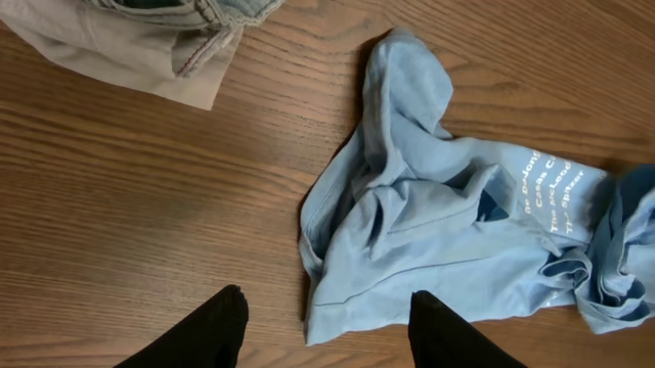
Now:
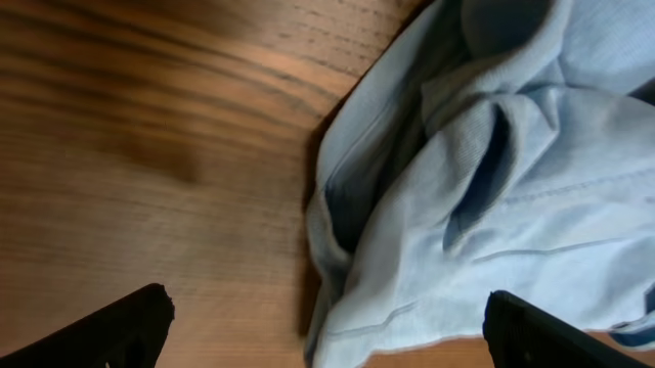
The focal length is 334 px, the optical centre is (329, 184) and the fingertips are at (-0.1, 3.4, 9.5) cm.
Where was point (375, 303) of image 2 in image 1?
[338, 291]
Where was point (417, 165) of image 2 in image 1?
[349, 216]
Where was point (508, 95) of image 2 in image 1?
[382, 187]
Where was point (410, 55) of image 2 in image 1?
[341, 166]
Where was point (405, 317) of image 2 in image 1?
[358, 301]
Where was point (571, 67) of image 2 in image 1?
[416, 170]
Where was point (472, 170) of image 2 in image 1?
[372, 218]
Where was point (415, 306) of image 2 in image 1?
[363, 295]
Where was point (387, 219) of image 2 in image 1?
[338, 244]
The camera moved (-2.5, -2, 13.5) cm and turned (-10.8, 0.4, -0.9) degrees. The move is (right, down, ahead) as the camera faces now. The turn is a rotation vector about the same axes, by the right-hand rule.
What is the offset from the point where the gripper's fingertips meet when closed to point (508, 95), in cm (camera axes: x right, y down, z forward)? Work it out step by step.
Same point in image 1: (382, 187)
Lens distortion: small
Corrected for the turn = (382, 187) rotated by (10.8, -0.4, 0.9) degrees = (381, 124)
Disparity in x = 381 - 508 = -127 px
Pixels from centre = 381 - 329 = 52 px
Depth = (focal length · move right - pixels from centre · move ahead) / disparity = (334 · (-2.5) - 52 · 13.5) / (-127) = (-835 - 702) / (-127) = -1537 / (-127) = 12.1 cm
Right of the camera = (x - centre x) · depth / focal length = (508 - 329) · 12.1 / 334 = 6.5 cm
Down from the camera = (y - centre y) · depth / focal length = (95 - 184) · 12.1 / 334 = -3.2 cm
Offset = (right, down, depth) - fingertips = (6.5, -3.2, 12.1) - (-0.1, 3.4, 9.5) = (6.6, -6.6, 2.6) cm
Would closing now pinch that exact spot? no
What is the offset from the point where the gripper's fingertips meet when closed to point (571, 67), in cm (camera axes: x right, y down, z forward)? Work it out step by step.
Same point in image 1: (416, 170)
Lens distortion: small
Corrected for the turn = (416, 170) rotated by (10.8, -0.4, 0.9) degrees = (416, 107)
Disparity in x = 416 - 571 = -155 px
Pixels from centre = 416 - 329 = 87 px
Depth = (focal length · move right - pixels from centre · move ahead) / disparity = (334 · (-2.5) - 87 · 13.5) / (-155) = (-835 - 1174.5) / (-155) = -2009.5 / (-155) = 13.0 cm
Right of the camera ≈ 9.6 cm
Down from the camera ≈ -4.6 cm
Offset = (right, down, depth) - fingertips = (9.6, -4.6, 13.0) - (-0.1, 3.4, 9.5) = (9.7, -8.0, 3.5) cm
Would closing now pinch that exact spot? no
